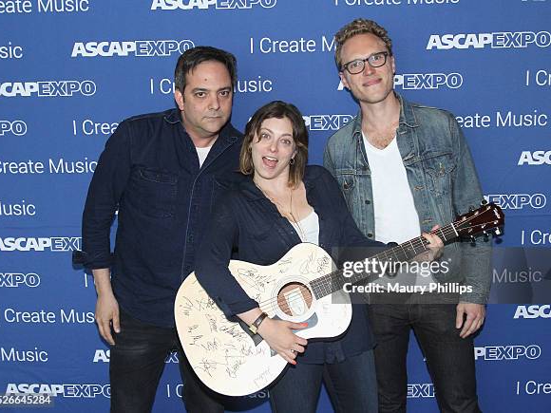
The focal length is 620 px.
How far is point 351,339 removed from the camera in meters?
2.35

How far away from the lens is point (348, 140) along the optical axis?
8.81 ft

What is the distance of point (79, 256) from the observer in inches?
107

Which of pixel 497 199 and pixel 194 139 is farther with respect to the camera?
pixel 497 199

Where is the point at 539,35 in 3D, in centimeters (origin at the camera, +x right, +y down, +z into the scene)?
(126, -82, 297)

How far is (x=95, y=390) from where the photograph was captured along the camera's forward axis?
11.3 feet

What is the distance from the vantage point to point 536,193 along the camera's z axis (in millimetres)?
3123

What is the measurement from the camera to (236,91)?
3.12 meters

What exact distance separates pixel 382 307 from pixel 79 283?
1.64 meters

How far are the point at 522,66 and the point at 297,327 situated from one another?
1705mm

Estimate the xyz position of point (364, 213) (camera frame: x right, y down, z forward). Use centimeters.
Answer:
(37, 3, 261)

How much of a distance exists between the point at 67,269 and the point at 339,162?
1588 millimetres

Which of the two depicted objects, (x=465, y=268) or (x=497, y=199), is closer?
(x=465, y=268)

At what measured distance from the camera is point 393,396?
2.76 metres

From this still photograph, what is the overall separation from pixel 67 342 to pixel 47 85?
136 cm

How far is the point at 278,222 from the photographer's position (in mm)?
2340

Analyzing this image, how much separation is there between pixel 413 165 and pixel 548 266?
3.69ft

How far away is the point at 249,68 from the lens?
3.07 meters

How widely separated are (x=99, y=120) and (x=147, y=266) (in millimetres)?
909

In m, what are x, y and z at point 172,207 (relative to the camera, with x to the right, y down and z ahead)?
(-0.43, 0.00, 2.59)

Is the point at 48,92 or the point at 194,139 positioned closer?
the point at 194,139
